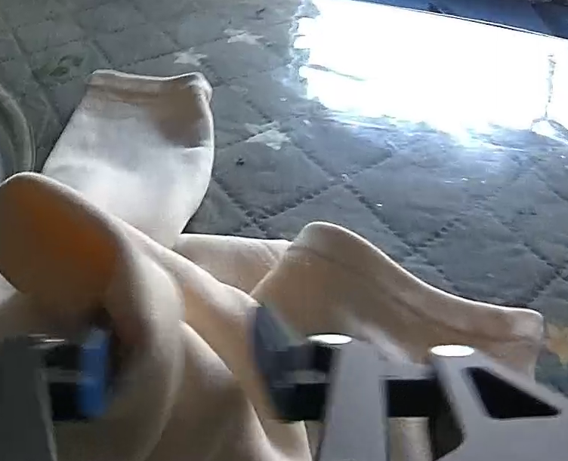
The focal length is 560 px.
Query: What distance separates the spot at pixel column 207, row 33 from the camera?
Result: Approx. 387mm.
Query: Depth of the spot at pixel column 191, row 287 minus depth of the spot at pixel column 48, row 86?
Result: Approx. -164mm.
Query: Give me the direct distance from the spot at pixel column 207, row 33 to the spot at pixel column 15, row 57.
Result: Approx. 141mm.
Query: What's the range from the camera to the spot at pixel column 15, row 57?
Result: Approx. 351mm.
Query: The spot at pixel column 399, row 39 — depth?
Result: Approx. 403mm.
